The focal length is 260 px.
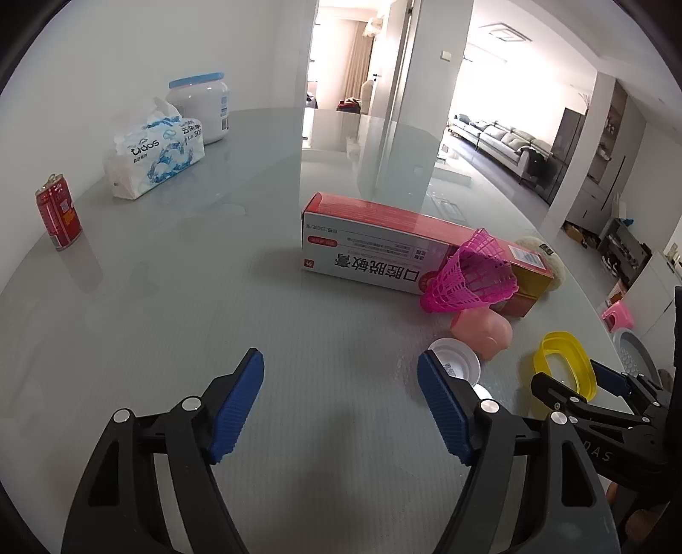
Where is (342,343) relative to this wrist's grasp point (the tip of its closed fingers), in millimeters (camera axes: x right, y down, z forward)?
(1, 2, 33)

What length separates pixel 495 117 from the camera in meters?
4.131

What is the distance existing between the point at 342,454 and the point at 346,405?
0.029 metres

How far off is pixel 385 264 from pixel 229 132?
55.4 cm

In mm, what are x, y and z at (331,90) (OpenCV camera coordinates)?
(-207, -4044, 4347)

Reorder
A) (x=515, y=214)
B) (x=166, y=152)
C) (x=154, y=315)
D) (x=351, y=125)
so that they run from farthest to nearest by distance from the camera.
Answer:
(x=351, y=125)
(x=515, y=214)
(x=166, y=152)
(x=154, y=315)

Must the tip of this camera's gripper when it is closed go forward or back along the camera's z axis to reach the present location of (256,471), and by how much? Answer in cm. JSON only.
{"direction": "back", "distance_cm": 2.9}

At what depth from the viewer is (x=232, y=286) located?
0.183 meters

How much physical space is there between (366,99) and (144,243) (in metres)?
3.616

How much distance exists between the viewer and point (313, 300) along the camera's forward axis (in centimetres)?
18.5

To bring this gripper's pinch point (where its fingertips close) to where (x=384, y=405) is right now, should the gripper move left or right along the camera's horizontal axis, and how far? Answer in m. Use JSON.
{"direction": "right", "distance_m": 0.025}

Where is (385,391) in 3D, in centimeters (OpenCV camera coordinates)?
(2.6, 6.2, 14.4)

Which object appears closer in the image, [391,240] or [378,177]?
[391,240]

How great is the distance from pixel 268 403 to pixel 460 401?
0.326 feet

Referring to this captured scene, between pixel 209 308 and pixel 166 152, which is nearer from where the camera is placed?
pixel 209 308

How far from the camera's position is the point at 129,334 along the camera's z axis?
0.455ft

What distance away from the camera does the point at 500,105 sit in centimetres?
386.6

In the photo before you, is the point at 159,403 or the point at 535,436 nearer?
the point at 535,436

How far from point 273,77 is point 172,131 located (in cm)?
179.8

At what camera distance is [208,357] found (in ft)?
0.464

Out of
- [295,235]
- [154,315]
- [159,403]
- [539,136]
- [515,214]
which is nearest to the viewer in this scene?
[159,403]

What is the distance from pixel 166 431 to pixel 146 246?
0.217 m

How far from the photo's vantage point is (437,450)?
0.119m

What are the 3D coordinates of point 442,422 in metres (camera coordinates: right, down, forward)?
(0.037, 0.050, 0.081)

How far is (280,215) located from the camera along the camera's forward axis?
0.258 metres

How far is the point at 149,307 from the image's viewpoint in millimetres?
157

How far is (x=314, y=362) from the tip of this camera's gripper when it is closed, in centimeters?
2.9
